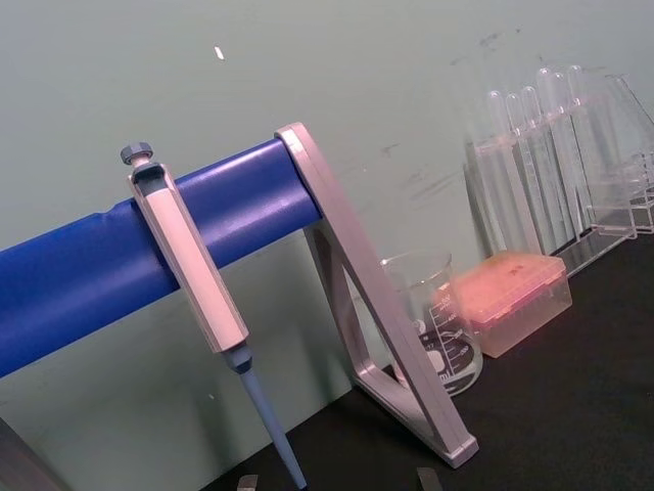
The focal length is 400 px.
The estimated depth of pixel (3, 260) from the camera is 0.230 m.
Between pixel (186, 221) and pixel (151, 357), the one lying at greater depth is pixel (151, 357).
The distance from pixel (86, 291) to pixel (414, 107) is 0.436 m.
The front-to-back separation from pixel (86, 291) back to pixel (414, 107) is 0.286 m.
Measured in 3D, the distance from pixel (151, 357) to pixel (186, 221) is 0.245 m.
